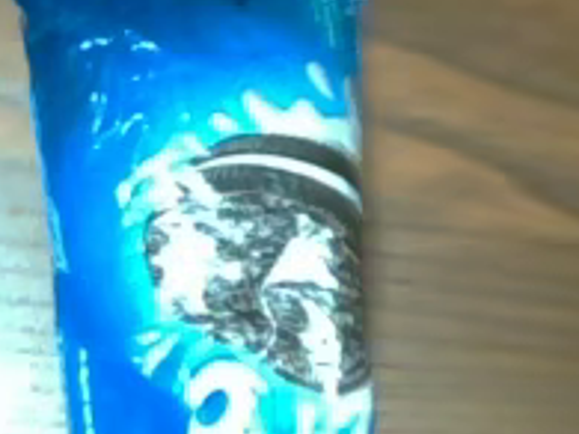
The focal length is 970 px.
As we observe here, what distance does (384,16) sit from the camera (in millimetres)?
175

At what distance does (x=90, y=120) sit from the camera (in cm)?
13.2

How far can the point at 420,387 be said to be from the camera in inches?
7.96

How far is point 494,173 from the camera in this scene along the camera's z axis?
0.19 m

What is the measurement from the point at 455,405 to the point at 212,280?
0.09 metres

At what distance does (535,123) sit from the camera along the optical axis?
0.19 metres

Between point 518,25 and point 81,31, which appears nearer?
point 81,31

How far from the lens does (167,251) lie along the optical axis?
5.37 inches

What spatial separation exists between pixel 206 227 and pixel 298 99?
2.2 centimetres

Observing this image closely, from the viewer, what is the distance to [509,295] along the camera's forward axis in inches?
7.85

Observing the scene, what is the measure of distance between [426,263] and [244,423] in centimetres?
6.4

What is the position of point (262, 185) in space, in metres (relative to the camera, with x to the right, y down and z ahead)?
(-0.004, -0.004, 0.135)

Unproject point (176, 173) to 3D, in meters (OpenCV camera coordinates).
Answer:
(-0.015, -0.006, 0.133)

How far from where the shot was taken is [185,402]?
142 millimetres

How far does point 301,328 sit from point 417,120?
57mm

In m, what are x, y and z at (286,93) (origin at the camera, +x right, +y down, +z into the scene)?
(0.000, -0.017, 0.129)

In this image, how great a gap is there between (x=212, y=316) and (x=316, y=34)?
43mm

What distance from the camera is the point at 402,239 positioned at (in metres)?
0.19
